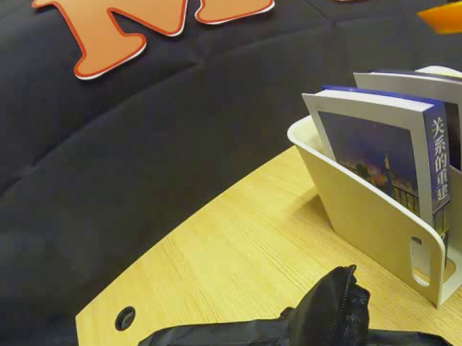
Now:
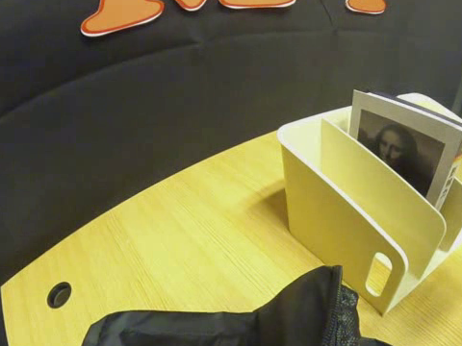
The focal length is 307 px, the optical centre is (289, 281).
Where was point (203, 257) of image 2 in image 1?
[253, 267]
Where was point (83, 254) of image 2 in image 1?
[144, 278]
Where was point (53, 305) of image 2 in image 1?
[120, 328]
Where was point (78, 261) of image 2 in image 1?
[140, 286]
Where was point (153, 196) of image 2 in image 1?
[204, 216]
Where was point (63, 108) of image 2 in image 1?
[90, 149]
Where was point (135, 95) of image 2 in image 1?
[156, 126]
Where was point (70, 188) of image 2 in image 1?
[121, 219]
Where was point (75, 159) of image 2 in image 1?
[118, 192]
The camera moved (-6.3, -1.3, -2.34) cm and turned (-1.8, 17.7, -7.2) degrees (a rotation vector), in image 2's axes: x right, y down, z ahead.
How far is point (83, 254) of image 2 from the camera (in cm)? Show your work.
Match in image 1: (144, 278)
Lens distortion: too large to triangulate
Depth by eye ~ 48.2 cm
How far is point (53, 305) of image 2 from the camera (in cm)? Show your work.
Match in image 1: (120, 328)
Lens distortion: too large to triangulate
Depth by eye ~ 42.2 cm
